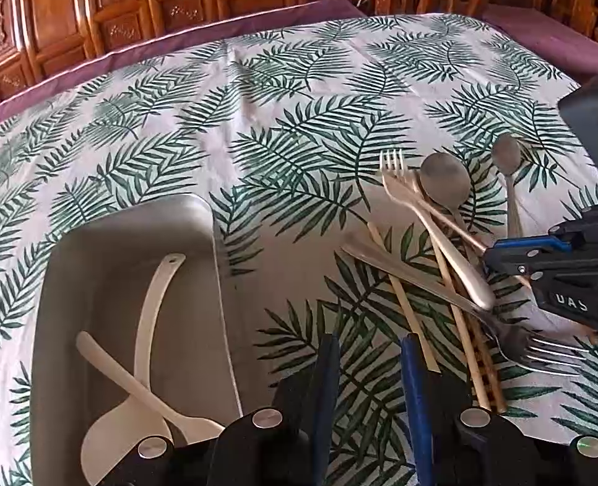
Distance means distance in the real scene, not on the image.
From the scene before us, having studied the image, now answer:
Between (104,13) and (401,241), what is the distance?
129.6 cm

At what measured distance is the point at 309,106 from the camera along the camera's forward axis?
40.3 cm

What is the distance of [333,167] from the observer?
1.075 ft

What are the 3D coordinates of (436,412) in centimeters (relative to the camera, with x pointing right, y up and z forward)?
(3.1, -4.0, 7.9)

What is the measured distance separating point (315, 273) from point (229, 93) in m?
0.297

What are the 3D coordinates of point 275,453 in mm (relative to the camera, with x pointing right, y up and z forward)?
(-7, -45, 74)

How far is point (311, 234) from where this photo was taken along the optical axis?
0.916 feet

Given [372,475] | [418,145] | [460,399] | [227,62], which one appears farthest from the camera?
[227,62]

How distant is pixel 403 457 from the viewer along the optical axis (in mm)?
170

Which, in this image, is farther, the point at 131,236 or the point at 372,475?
the point at 131,236

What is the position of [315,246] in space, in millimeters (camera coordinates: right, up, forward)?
(12, -3, 271)

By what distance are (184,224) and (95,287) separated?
8.8 cm

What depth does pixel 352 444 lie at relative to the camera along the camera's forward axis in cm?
18.0

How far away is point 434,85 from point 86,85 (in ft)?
1.882

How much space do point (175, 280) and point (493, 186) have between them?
0.266m

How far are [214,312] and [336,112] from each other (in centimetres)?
25.3

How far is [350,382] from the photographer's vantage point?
203mm

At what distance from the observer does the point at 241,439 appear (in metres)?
0.075

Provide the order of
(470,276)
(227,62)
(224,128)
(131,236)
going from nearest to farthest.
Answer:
(470,276)
(131,236)
(224,128)
(227,62)

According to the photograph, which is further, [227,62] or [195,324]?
[227,62]

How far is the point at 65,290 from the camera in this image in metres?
0.222

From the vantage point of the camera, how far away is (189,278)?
259mm

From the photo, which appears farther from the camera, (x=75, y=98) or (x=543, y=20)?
(x=543, y=20)
